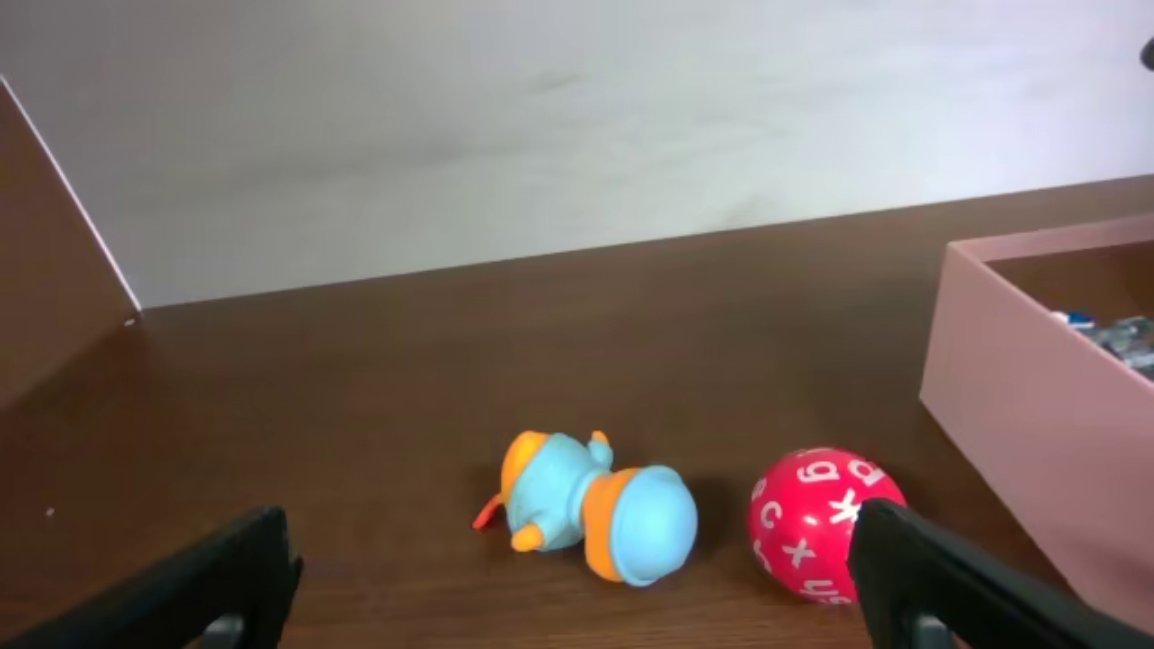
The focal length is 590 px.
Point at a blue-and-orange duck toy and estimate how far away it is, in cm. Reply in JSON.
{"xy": [626, 511], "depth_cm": 25.3}
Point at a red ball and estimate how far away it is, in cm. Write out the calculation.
Pixel: (812, 493)
Opposite edges: (783, 585), (850, 454)
Size in pixels = √((850 − 783)² + (585 − 454)²) = 147 px
Actual size ≈ 6.1 cm
Distance from the camera = focal length × actual size ÷ size in pixels = 590 × 6.1 ÷ 147 = 24.5 cm
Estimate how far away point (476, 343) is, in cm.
48.6
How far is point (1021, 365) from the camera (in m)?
0.25
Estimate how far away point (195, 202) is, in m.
0.61
